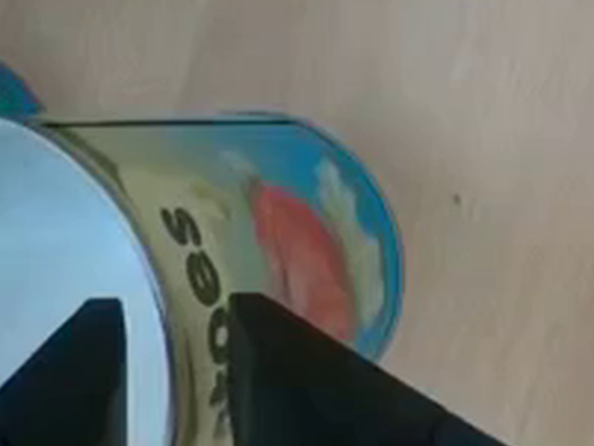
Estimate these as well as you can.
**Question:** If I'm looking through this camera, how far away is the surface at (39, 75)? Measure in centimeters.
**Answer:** Close to 23.3 cm.

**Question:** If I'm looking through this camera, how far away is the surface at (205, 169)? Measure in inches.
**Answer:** It's roughly 6.0 in from the lens.

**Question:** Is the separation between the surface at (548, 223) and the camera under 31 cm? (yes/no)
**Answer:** Yes.

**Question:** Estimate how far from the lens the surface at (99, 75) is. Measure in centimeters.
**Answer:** Maybe 22.8 cm.

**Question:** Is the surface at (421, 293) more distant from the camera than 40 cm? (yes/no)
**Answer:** No.

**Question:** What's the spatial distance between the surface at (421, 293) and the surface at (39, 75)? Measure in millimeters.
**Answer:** Close to 106 mm.

